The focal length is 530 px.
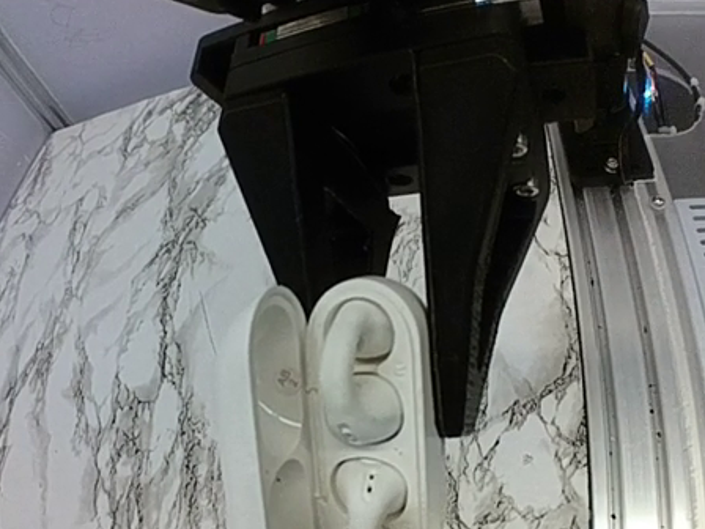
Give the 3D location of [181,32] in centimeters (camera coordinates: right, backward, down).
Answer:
(-23.1, -65.0, -31.6)

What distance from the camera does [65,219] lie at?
1.892ft

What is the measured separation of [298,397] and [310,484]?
18mm

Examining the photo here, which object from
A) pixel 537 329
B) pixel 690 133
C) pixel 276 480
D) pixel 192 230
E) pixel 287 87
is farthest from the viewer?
pixel 192 230

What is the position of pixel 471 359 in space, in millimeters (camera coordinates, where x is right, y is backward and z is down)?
(24, -103, 19)

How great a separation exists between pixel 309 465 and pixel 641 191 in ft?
1.191

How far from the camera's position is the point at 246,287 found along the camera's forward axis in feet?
1.386

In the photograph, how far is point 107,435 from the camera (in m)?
0.382

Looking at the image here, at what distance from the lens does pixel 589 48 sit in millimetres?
108

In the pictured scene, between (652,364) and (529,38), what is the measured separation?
0.258m

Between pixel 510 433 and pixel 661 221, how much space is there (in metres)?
0.194

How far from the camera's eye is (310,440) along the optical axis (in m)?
0.101

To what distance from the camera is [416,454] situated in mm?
96

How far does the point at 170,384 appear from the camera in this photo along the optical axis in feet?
1.283

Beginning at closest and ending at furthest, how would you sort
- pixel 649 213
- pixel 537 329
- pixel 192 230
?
pixel 537 329 < pixel 649 213 < pixel 192 230

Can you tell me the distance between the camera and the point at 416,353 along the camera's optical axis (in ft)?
0.318

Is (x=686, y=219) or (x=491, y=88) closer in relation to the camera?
(x=491, y=88)

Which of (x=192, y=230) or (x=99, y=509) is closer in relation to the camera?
(x=99, y=509)

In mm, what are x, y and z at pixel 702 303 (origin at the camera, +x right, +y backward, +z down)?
(233, -300, 23)

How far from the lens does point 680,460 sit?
252 millimetres

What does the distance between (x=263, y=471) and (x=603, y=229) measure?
339mm

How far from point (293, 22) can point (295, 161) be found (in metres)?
0.037
